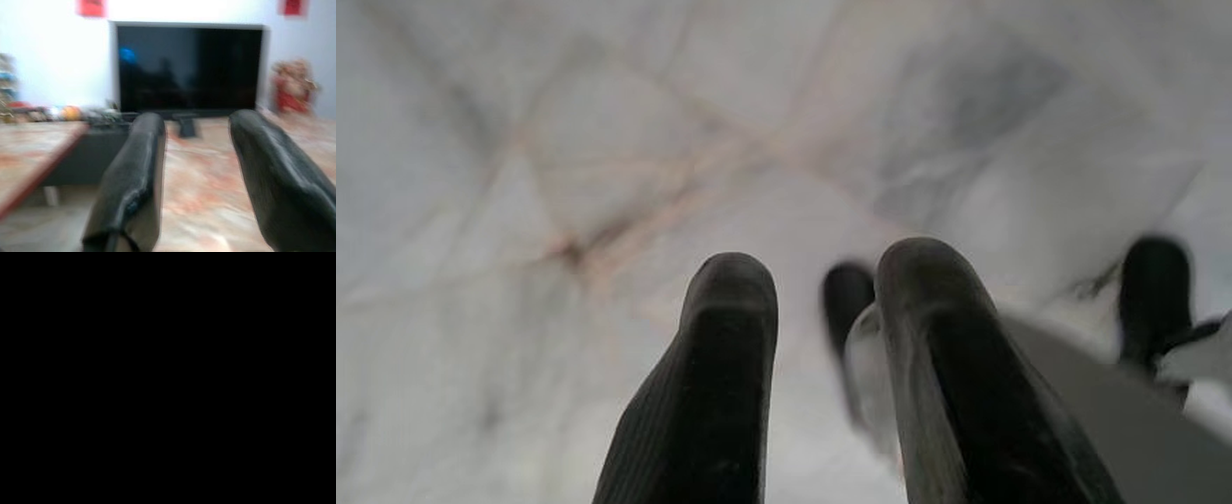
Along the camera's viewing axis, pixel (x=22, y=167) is 53 cm out.
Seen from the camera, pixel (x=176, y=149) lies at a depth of 62 cm.
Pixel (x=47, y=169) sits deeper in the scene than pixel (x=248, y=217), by 24 cm.
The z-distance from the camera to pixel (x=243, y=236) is 30 cm.
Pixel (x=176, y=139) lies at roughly 71 cm from the camera.
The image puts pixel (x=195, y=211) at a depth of 35 cm.
